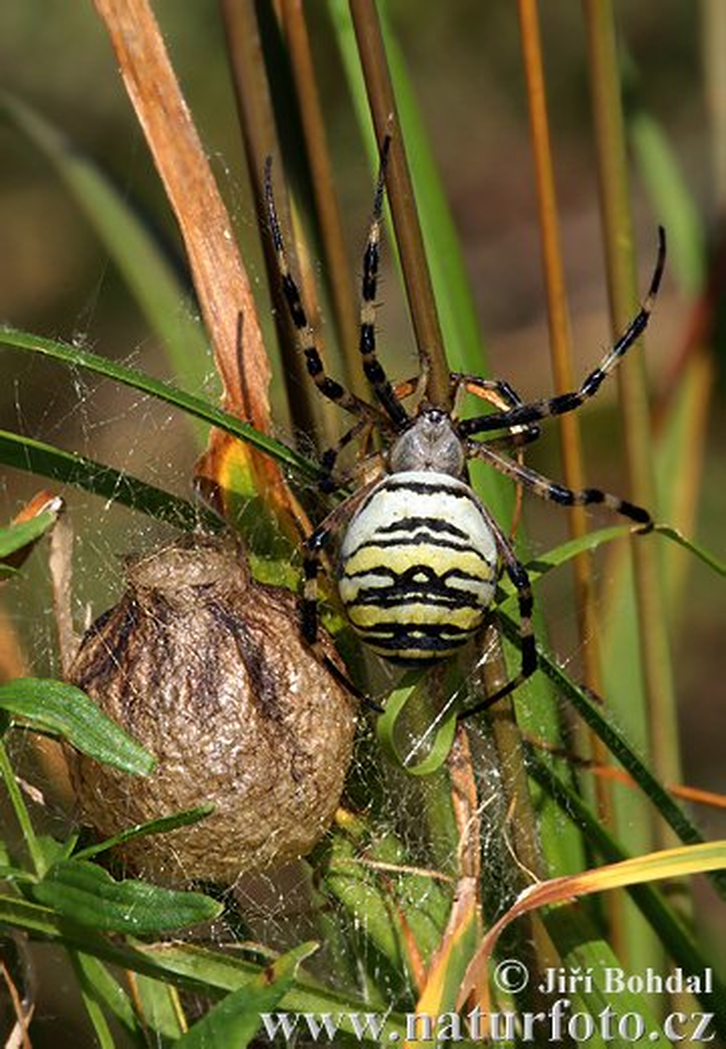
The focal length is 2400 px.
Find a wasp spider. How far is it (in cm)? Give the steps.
Location: (428, 489)
Endpoints: (388, 142), (460, 715)
Size in pixels = √((460 − 388)² + (715 − 142)²) = 578 px
True size ≈ 3.6 cm
Depth = focal length × true size / size in pixels = 2400 × 3.6 / 578 = 14.9 cm
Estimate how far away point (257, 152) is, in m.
0.154
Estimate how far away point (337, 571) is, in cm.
15.0
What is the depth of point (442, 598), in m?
0.145
